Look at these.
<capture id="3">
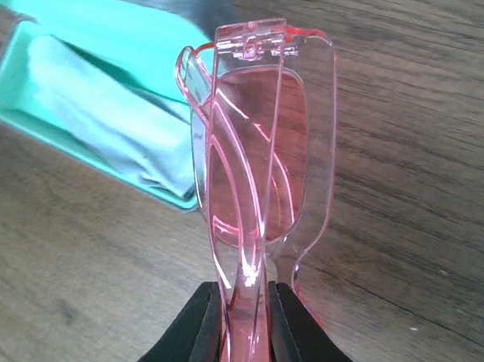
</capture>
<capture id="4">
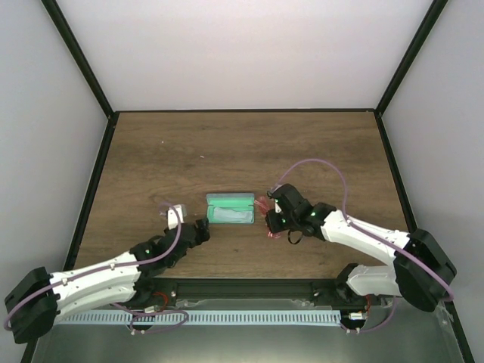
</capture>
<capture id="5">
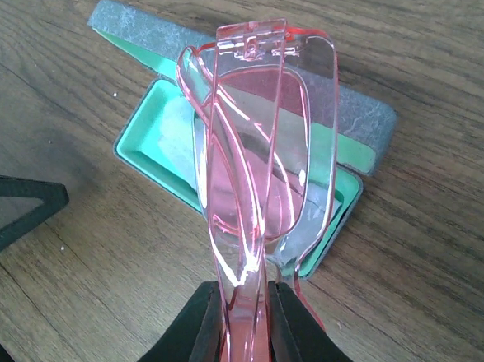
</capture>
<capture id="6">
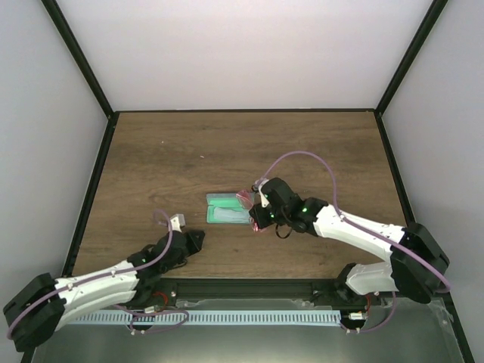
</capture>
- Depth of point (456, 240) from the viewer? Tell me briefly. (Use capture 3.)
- In camera coordinates, point (456, 240) has a depth of 13.9 centimetres.
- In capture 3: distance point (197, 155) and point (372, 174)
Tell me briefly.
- The distance of point (197, 155) from point (372, 174) is about 8.6 centimetres.
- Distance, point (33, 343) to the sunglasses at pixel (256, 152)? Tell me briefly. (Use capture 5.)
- distance from point (33, 343) to the sunglasses at pixel (256, 152) is roughly 25.5 centimetres
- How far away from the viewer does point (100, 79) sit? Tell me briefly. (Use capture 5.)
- The camera is separated from point (100, 79) by 26.9 centimetres.
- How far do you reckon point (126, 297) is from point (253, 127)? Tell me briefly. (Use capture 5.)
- The segment joining point (126, 297) and point (253, 127) has a length of 18.3 centimetres.
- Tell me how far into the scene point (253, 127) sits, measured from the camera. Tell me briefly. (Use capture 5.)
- Point (253, 127) lies at roughly 9.1 centimetres from the camera.
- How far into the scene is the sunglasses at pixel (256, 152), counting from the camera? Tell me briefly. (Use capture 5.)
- The sunglasses at pixel (256, 152) appears at a camera distance of 9.0 centimetres.
